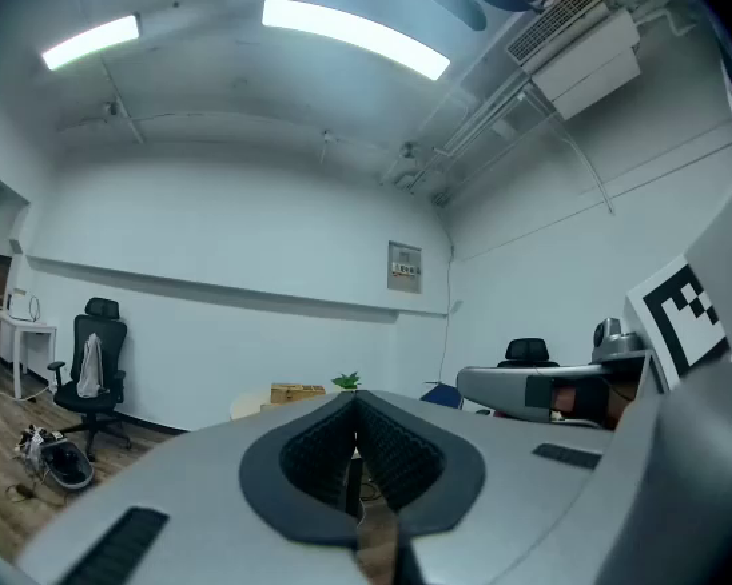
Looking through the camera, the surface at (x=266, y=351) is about 5.4 ft away.
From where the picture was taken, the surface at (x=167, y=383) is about 4.0 ft away.
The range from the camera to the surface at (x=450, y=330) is 7.6 ft.
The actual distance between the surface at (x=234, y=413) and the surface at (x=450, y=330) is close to 7.4 ft.
